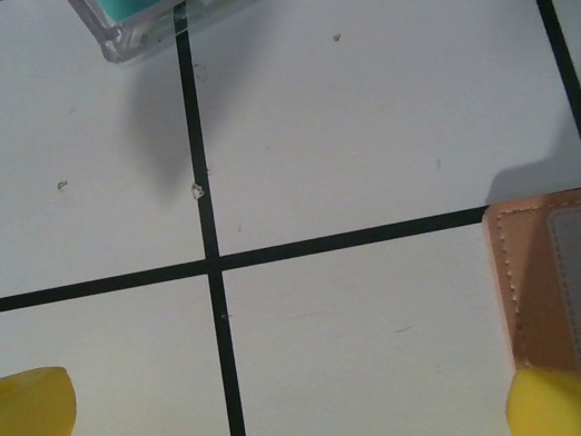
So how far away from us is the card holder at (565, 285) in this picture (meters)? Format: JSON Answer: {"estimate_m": 0.104}
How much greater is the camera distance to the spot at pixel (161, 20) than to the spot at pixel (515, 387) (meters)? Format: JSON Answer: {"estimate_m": 0.036}
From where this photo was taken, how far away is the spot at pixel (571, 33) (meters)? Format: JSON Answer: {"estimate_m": 0.117}
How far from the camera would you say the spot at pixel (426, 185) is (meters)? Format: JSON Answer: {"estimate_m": 0.114}
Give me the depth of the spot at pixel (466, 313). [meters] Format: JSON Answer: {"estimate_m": 0.106}
